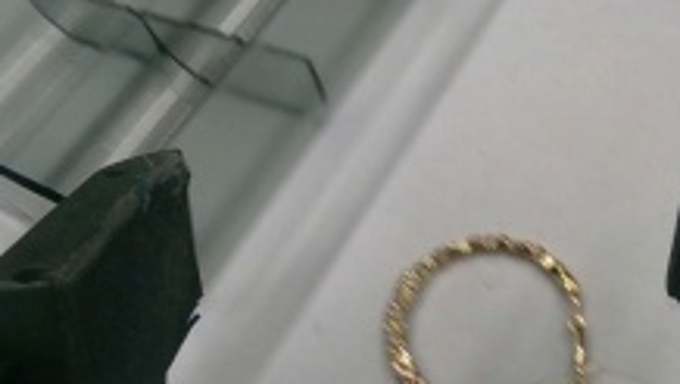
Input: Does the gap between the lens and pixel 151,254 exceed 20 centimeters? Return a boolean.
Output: false
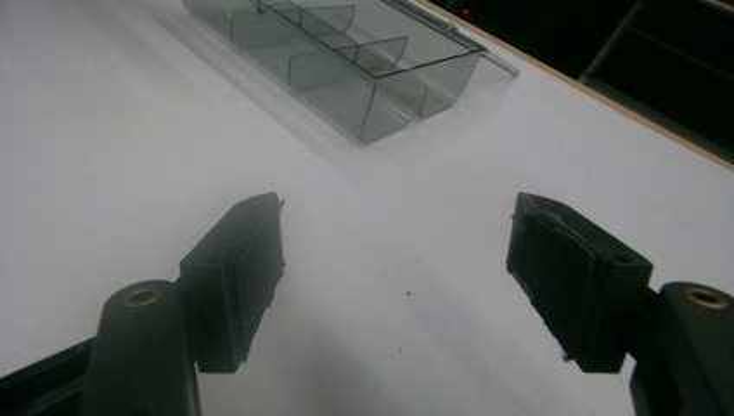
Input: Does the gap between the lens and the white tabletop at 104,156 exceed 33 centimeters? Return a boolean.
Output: false
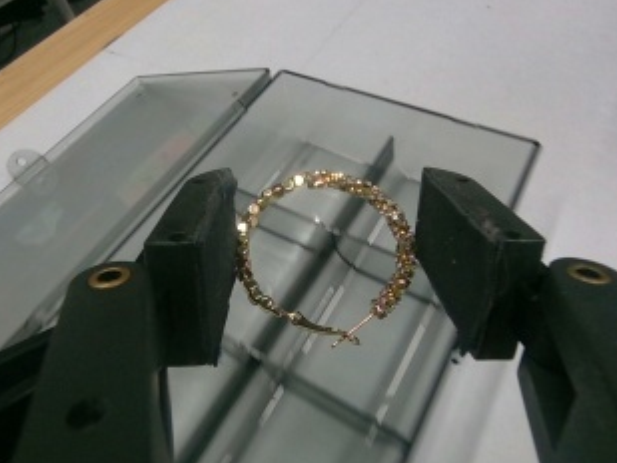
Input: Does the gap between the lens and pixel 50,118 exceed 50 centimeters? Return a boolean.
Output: false
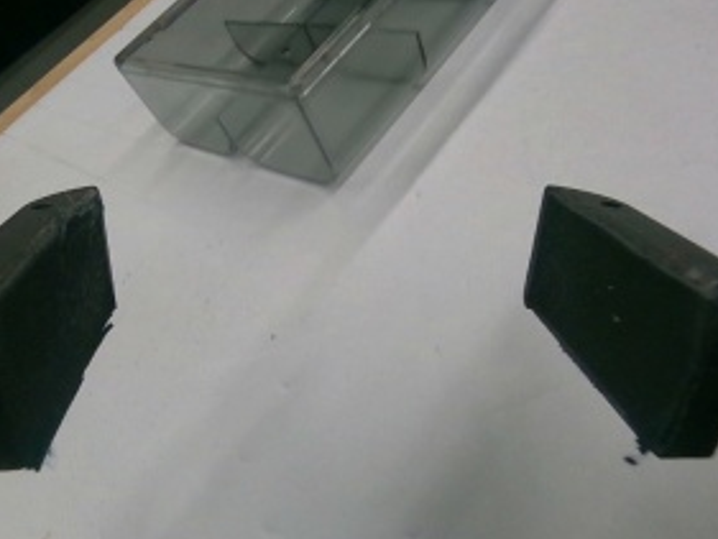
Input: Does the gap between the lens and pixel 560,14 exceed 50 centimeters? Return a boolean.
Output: false
